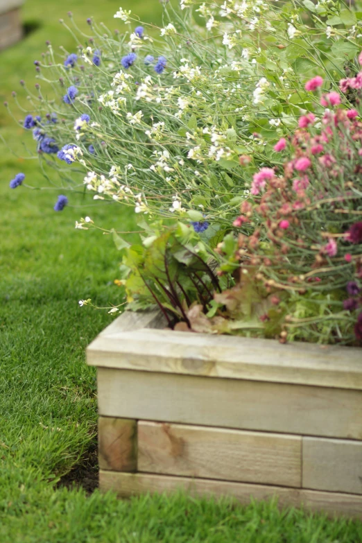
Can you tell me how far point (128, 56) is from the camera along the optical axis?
8.50ft

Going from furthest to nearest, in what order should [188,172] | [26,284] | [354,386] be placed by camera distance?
[26,284] → [188,172] → [354,386]

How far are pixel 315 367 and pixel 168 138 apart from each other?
1211 millimetres

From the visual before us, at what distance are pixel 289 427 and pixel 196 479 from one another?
1.02 feet

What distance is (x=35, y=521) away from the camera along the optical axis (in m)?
1.67

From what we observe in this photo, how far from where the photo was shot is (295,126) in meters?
2.22

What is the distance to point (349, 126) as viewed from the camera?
1842mm

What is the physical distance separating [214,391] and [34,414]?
86 cm

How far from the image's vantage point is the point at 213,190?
2.11 m

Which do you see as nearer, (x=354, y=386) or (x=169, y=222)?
(x=354, y=386)

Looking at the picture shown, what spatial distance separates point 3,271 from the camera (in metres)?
3.76

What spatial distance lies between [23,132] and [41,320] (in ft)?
15.2

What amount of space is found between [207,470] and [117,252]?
2469mm

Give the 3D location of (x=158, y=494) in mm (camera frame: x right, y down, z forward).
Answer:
(-63, 625, 1742)

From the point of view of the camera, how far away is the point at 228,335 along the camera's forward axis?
1773 millimetres

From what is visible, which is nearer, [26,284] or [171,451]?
[171,451]

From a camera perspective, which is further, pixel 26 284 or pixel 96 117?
pixel 26 284

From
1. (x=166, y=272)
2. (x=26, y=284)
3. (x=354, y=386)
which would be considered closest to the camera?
(x=354, y=386)

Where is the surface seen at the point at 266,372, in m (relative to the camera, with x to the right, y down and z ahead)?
(0.22, 0.26, 1.62)

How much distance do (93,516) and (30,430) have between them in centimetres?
52

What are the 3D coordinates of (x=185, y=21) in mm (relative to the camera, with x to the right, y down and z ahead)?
(23, -1251, 3100)

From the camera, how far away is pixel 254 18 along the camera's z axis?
2.46m

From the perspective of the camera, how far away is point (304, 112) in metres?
2.02
